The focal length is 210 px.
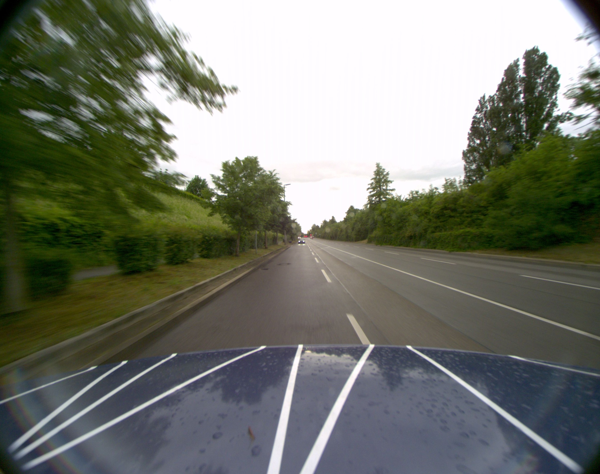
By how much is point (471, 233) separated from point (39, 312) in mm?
19735

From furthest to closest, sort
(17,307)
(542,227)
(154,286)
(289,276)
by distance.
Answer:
(542,227) → (289,276) → (154,286) → (17,307)

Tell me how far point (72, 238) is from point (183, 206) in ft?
65.9

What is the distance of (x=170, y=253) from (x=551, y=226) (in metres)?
17.4

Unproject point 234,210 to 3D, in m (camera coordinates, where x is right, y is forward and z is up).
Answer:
(-3.76, 11.86, 1.65)

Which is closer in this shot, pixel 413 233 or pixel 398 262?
pixel 398 262

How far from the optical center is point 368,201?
41678 mm

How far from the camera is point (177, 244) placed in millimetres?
7760

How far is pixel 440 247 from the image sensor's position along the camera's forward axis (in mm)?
17296

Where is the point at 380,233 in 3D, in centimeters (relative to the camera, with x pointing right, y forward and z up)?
(1203, 3203, 88)

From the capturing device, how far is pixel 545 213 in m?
11.5

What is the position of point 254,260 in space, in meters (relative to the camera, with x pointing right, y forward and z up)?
(-2.91, 13.05, -1.28)

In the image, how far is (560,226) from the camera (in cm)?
1103

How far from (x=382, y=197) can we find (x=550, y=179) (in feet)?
96.6

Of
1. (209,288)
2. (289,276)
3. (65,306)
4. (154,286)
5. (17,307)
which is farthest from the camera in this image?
(289,276)

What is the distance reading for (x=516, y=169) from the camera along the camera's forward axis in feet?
46.8

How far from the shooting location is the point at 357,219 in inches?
1975

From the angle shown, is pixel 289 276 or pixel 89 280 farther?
pixel 289 276

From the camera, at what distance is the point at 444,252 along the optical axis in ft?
54.0

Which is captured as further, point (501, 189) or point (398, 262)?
point (501, 189)

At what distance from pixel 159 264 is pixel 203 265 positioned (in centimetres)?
277

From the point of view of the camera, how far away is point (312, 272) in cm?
1034

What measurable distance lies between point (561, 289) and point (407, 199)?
89.1ft
